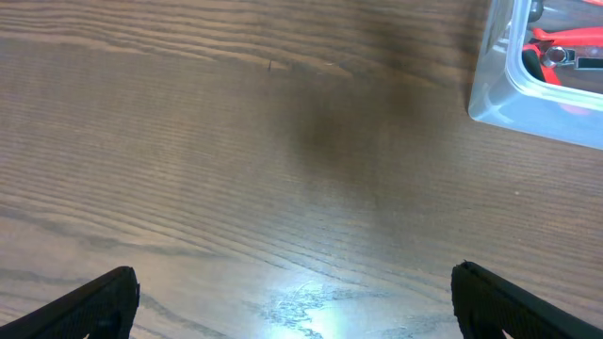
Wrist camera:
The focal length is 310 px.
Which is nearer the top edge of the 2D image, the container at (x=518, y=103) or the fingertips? The container at (x=518, y=103).
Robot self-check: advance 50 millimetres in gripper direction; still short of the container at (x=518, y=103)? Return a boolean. True
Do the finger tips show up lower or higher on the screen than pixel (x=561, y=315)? Higher.
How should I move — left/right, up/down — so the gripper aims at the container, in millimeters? 129 millimetres to the right; 29 millimetres up.
